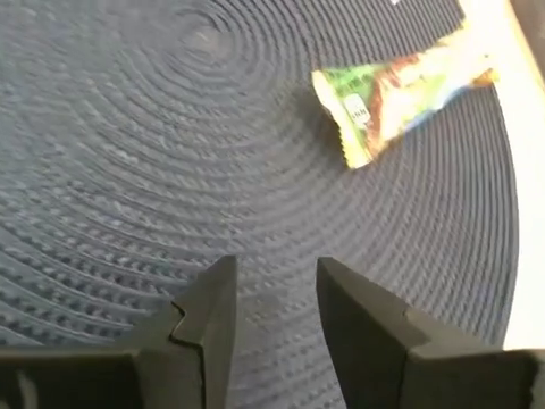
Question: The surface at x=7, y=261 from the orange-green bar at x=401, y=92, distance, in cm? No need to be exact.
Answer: 16 cm

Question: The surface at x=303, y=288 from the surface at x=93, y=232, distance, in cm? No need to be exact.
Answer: 8 cm

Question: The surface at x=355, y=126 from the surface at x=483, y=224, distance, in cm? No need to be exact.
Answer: 10 cm

